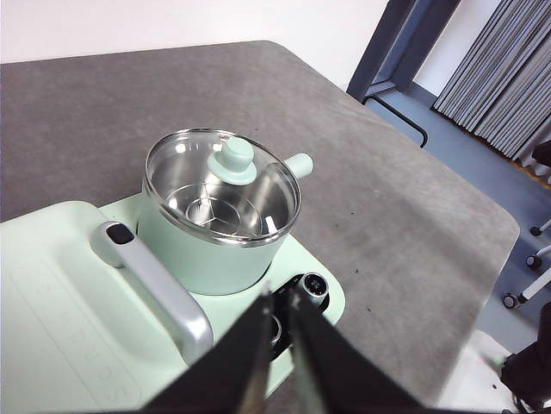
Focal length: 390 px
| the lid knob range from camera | 14 inches |
